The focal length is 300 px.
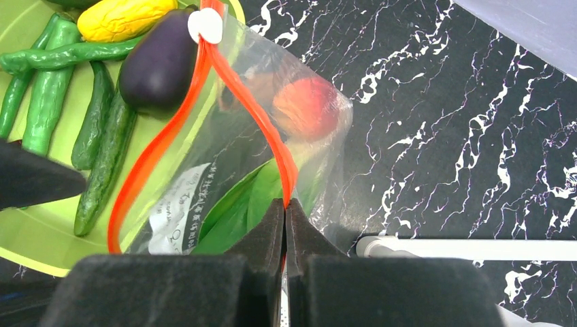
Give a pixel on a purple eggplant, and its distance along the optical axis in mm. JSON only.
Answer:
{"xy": [160, 65], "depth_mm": 323}

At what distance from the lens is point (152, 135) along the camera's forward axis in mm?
377

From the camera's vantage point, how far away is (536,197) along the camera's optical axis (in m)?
0.39

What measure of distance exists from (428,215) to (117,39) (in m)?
0.46

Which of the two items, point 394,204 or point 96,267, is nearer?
point 96,267

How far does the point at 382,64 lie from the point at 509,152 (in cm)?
21.2

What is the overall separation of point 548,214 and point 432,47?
274mm

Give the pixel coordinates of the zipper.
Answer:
[241,92]

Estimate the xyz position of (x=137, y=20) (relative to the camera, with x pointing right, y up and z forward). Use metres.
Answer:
(-0.189, 0.181, 0.362)

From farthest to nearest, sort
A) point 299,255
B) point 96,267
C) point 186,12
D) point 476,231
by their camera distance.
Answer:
point 476,231 → point 186,12 → point 299,255 → point 96,267

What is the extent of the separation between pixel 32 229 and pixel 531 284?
0.61m

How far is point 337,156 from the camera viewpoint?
386 millimetres

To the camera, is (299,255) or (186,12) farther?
(186,12)

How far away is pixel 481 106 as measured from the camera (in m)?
0.40

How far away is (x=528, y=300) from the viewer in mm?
379

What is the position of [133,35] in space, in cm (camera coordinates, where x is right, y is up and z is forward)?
(-19.7, 16.6, 37.0)

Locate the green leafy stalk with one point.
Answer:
(245, 204)

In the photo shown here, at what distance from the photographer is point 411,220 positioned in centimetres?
38.4

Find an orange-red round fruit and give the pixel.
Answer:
(306, 105)

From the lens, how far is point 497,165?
1.298ft

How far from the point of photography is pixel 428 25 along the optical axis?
0.41m
